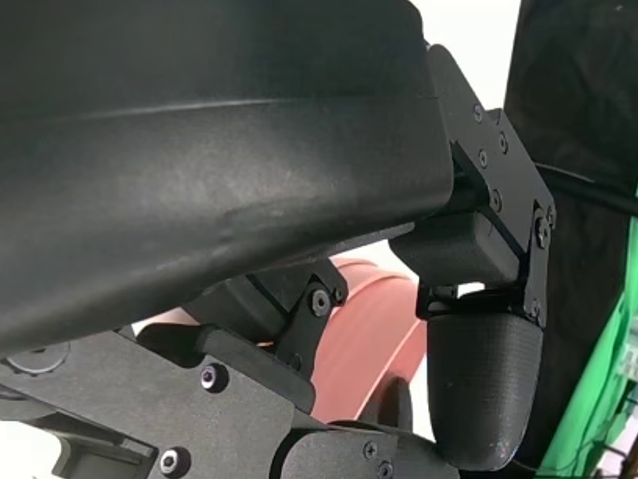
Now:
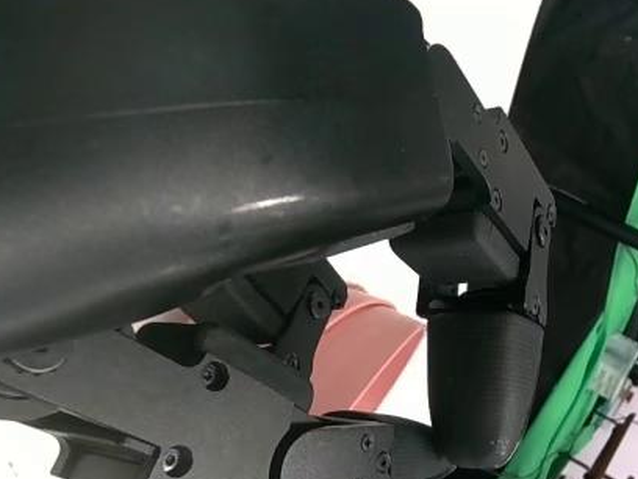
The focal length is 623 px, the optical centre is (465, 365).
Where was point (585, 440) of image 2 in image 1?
[618, 428]
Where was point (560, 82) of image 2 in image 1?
[554, 61]
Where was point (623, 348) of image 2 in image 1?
out of view
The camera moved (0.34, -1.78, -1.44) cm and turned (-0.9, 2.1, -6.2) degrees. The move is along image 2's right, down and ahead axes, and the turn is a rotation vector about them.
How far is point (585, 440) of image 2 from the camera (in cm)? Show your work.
In image 1: (618, 428)
Lens distortion: small
Without the rotation = (618, 428) rotated by (0.9, -2.1, 6.2) degrees = (587, 432)
Disparity in y = 432 − 440 = -8 px, too small to triangulate
Depth by eye ≈ 141.6 cm
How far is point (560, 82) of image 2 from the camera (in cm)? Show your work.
In image 1: (554, 61)
Lens distortion: small
Without the rotation = (554, 61) rotated by (0.9, -2.1, 6.2) degrees = (564, 61)
Disparity in y = 61 − 82 = -21 px
Pixels from centre = 61 − 365 = -304 px
Depth = (focal length × move down − pixels from centre × move ahead) ÷ disparity = (623 × (-1.78) − (-304) × (-1.44)) ÷ (-21) = (-1108.94 − 437.76) ÷ (-21) = -1546.7 ÷ (-21) = 73.7 cm
